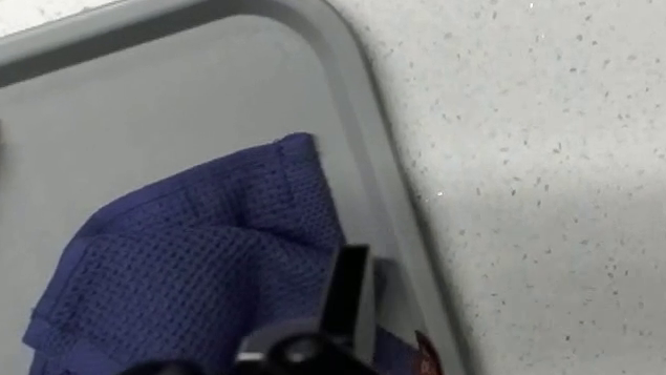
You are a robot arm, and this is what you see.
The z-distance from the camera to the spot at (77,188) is 393 mm.
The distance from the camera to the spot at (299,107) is 375 mm.
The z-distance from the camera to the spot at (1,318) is 411 mm.
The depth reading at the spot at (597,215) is 376 mm.
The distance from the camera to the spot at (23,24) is 379 mm.
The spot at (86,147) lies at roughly 388 mm from the camera.
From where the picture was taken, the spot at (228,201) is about 377 mm away.
